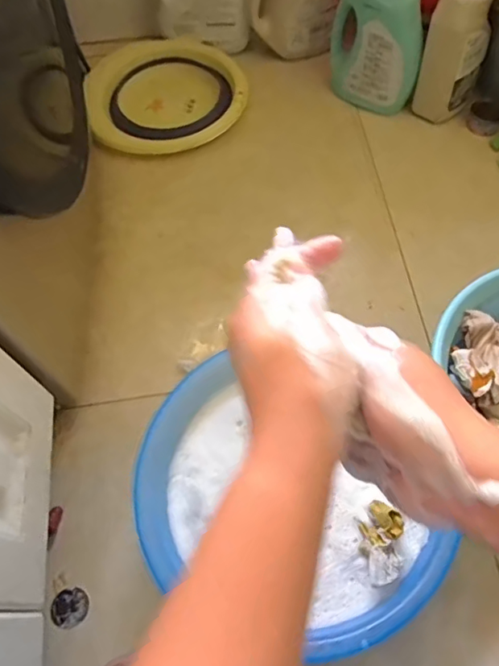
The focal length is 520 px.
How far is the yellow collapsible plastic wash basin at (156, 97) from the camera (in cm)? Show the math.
Edge pixels: (84, 97), (248, 97)
Actual span ≈ 31.8 cm
Span in pixels = 248 − 84 = 164 px
Depth = focal length × actual span / span in pixels = 520 × 31.8 / 164 = 100.8 cm
